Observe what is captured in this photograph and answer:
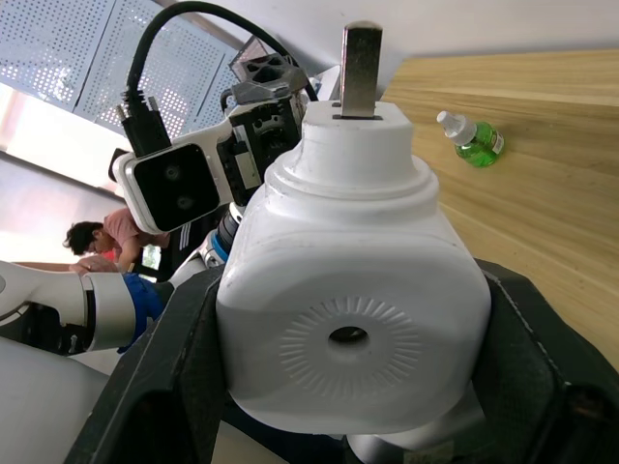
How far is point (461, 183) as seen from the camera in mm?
429

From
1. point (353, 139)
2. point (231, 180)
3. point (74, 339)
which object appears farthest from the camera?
point (74, 339)

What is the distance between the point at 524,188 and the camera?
358mm

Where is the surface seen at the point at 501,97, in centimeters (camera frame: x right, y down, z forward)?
(22.2, -15.4, 42.5)

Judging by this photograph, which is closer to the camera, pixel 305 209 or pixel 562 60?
pixel 305 209

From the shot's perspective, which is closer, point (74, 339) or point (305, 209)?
point (305, 209)

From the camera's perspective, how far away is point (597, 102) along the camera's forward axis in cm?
32.8

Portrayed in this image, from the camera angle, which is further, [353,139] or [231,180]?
[231,180]

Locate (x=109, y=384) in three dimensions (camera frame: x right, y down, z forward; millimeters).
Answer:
(-32, 25, 61)

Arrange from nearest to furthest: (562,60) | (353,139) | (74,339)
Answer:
(353,139) → (74,339) → (562,60)

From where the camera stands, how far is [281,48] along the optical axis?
0.766ft

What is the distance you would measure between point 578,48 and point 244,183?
41.0cm

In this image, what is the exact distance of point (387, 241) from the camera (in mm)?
68

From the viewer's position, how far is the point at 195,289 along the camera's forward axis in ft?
0.262

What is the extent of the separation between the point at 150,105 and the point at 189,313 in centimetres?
15.7

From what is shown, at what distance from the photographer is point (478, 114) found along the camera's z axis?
0.447 m

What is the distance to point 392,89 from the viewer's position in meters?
0.643

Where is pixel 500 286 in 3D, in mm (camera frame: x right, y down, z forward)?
(39, 11, 76)

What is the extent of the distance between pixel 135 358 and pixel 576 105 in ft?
1.375

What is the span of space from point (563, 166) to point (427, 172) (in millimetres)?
329

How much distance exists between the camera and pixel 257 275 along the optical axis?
0.227 ft

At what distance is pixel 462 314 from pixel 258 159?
14.7cm

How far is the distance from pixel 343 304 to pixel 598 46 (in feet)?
1.510
